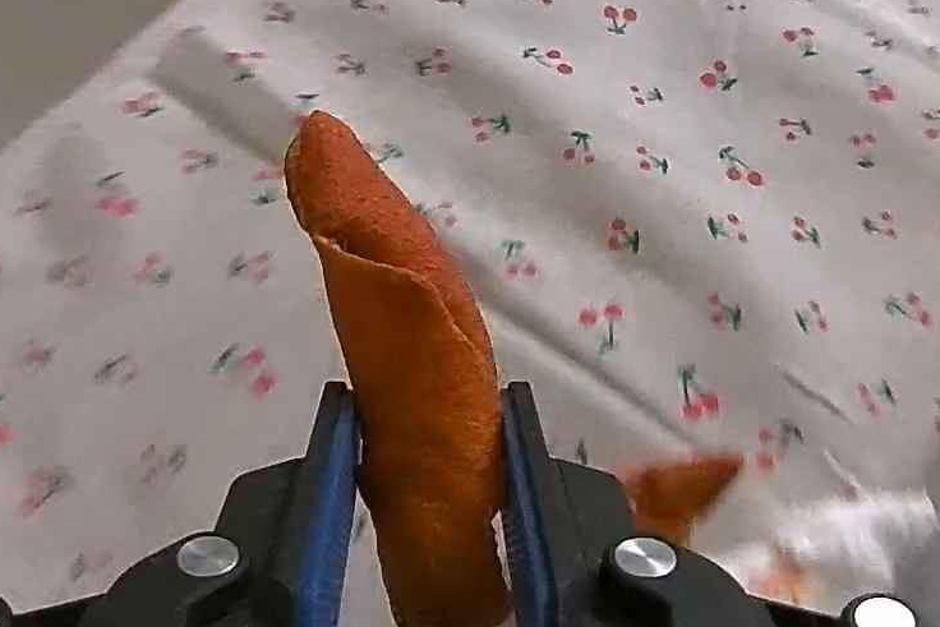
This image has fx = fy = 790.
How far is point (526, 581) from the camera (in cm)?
8.0
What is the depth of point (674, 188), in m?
0.26
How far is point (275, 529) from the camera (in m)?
0.09
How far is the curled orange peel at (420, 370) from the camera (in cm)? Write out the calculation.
Real span ~ 2.2 cm
Edge pixels: (351, 388), (491, 353)
Span in the image = sqrt((491 - 351)**2 + (388 - 353)**2) = 144 px
Distance = focal length * real span / span in the image = 790 * 2.2 / 144 = 12.1 cm
